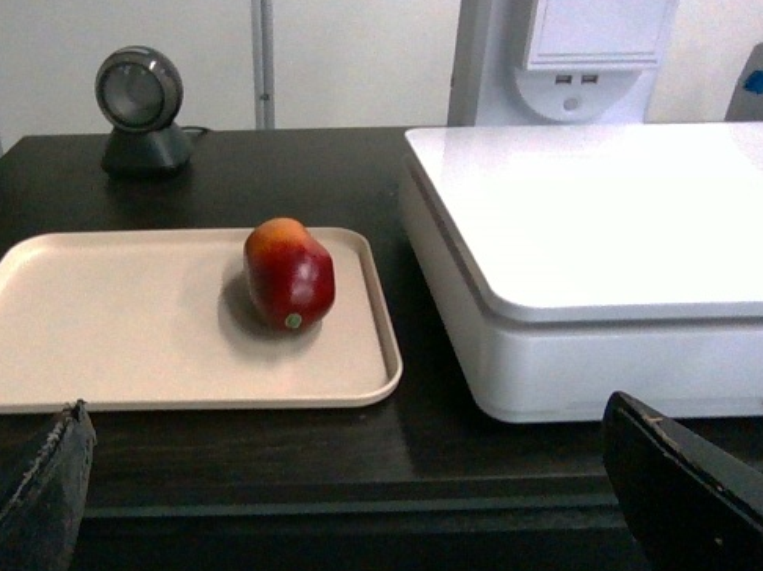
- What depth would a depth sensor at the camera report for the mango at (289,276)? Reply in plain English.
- Maybe 41.5 cm.
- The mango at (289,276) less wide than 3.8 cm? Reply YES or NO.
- NO.
